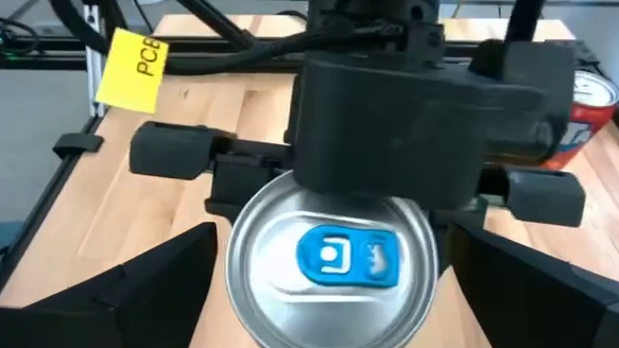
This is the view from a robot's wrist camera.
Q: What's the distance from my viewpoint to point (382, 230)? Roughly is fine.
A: 0.09 m
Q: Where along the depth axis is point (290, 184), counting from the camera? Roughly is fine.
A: 0.09 m
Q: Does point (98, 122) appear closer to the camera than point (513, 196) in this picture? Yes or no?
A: no
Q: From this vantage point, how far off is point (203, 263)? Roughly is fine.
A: 0.09 m
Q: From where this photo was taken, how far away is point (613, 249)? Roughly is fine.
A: 0.37 m
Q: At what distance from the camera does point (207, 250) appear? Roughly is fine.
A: 0.10 m
